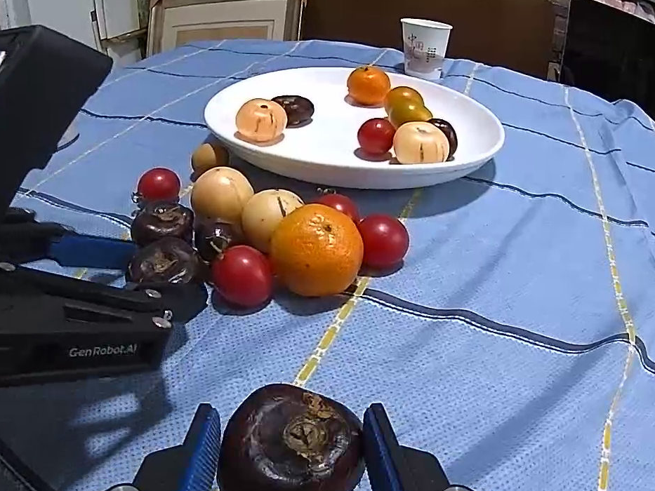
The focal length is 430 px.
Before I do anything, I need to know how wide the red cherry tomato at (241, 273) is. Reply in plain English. 2.9 cm
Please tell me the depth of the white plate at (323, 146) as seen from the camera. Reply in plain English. It's 33.7 cm away.
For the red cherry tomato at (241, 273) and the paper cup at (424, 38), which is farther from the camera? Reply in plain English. The paper cup is the farther one.
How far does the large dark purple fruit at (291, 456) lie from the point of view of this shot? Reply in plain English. That's 11.4 cm.
